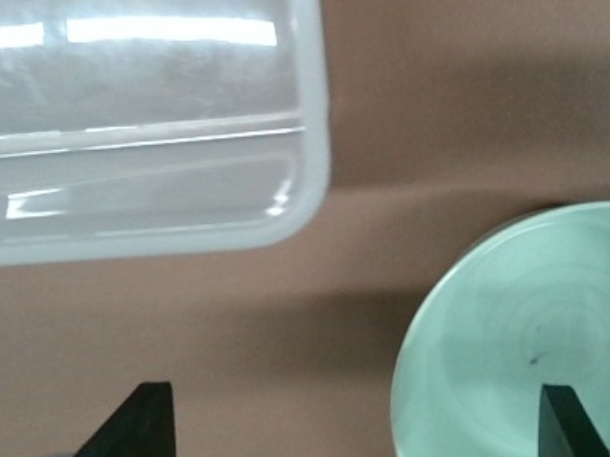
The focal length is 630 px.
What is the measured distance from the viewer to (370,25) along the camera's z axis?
0.199m

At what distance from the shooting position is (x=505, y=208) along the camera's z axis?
8.19 inches

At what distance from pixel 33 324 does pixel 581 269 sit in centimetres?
19.3

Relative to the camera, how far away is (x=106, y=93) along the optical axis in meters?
0.216

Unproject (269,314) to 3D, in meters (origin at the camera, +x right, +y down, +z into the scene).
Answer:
(-0.012, 0.030, 0.228)

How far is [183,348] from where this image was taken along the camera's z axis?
0.235 m

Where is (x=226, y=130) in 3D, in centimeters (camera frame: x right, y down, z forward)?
(-2.5, -3.3, 21.4)

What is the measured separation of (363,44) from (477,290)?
9.1cm

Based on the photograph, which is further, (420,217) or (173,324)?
(173,324)

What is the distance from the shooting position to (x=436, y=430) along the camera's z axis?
0.686 feet

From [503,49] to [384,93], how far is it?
41 mm

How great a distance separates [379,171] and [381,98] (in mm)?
24

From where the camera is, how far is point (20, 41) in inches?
8.50

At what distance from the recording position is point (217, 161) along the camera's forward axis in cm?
21.7

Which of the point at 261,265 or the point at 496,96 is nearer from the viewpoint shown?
the point at 496,96

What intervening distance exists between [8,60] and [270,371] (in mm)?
137

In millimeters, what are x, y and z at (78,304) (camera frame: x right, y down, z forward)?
(-78, 26, 236)

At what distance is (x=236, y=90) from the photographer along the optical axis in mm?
210

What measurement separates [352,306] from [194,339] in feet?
0.188

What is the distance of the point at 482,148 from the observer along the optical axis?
0.669 ft

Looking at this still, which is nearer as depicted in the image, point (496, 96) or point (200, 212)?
point (496, 96)
